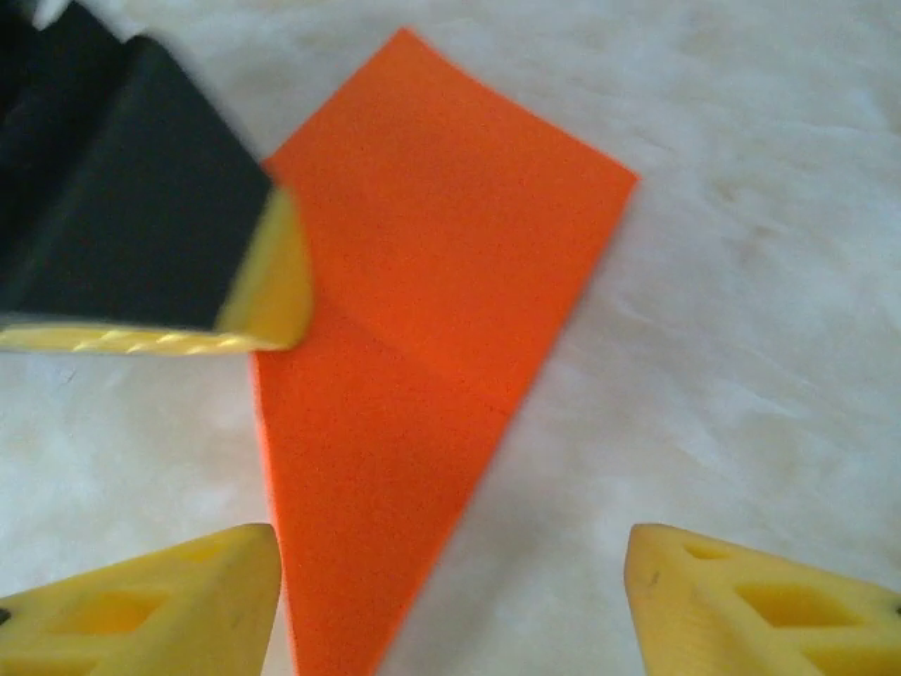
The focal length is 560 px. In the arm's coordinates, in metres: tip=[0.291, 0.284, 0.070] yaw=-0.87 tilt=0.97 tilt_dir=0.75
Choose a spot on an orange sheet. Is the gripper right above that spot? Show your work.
Orange sheet: pixel (461, 218)
Where the gripper would land: (469, 589)
Offset right in the picture ≈ 0.000 m
Offset up in the picture ≈ 0.112 m
Picture right, in the arm's axes = (cos(yaw), sin(yaw)) = (cos(-0.87), sin(-0.87)) = (0.645, -0.764)
Picture up, in the arm's axes = (-sin(yaw), cos(yaw)) = (0.764, 0.645)
Move = offset right * picture right + offset up * picture up = 0.000 * (0.645, -0.764) + 0.112 * (0.764, 0.645) = (0.086, 0.072) m
Goal = tip + move = (0.291, 0.284) + (0.086, 0.072) = (0.377, 0.356) m
Length of the move = sqrt(0.086^2 + 0.072^2) = 0.112 m
Lined up (within 0.02 m)? 0.112 >= 0.02, so no
